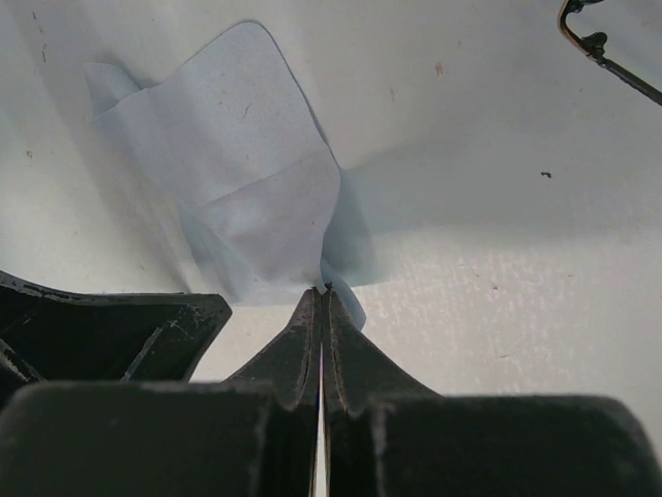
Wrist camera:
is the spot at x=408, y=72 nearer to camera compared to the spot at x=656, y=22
no
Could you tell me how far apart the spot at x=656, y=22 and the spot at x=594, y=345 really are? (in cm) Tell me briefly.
The distance from the spot at x=656, y=22 to the spot at x=594, y=345 is 9.9 centimetres.
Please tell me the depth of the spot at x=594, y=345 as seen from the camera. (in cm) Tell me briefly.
From where the picture was taken, the spot at x=594, y=345 is about 15.3 centimetres away.
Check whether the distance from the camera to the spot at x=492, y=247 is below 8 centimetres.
no
